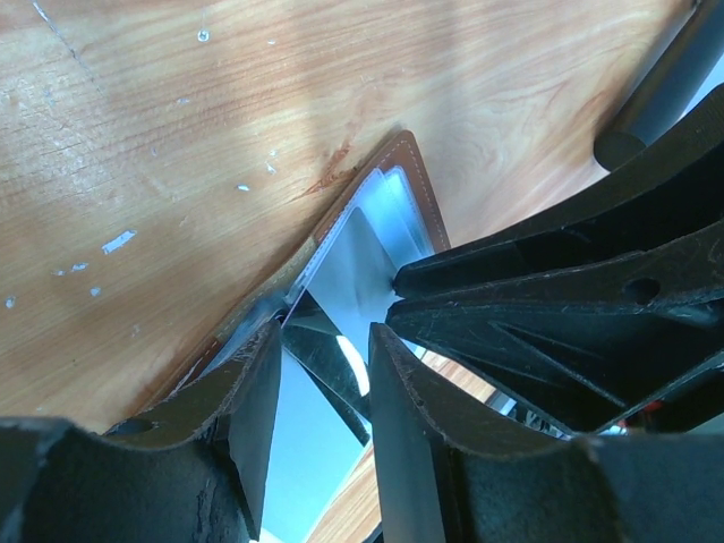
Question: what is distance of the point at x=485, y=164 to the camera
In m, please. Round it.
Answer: 0.24 m

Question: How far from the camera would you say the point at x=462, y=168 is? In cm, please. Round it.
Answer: 23 cm

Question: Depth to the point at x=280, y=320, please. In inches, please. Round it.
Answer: 6 in

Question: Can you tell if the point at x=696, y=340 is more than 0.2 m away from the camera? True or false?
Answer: false

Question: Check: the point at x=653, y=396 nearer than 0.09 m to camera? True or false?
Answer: false

